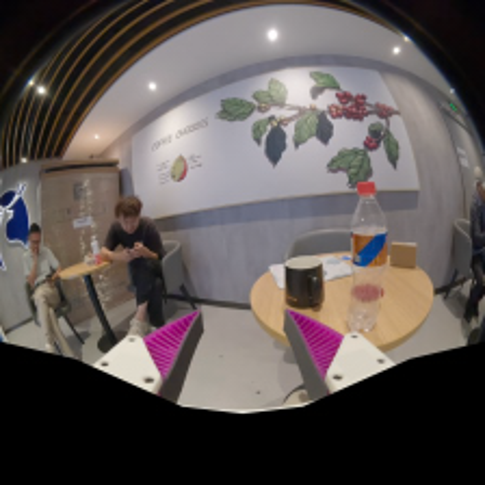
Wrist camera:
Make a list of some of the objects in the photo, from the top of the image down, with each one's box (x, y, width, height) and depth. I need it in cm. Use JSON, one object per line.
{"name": "coffee cherry wall poster", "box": [217, 71, 184, 117], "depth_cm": 129.0}
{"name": "clear plastic bottle", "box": [349, 182, 39, 149], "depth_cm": 21.6}
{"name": "gray chair", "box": [286, 230, 65, 30], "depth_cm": 122.3}
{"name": "gray chair", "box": [128, 240, 69, 70], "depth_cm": 163.1}
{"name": "black mug", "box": [286, 255, 39, 52], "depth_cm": 36.7}
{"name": "white paper napkin", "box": [268, 255, 83, 35], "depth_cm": 56.4}

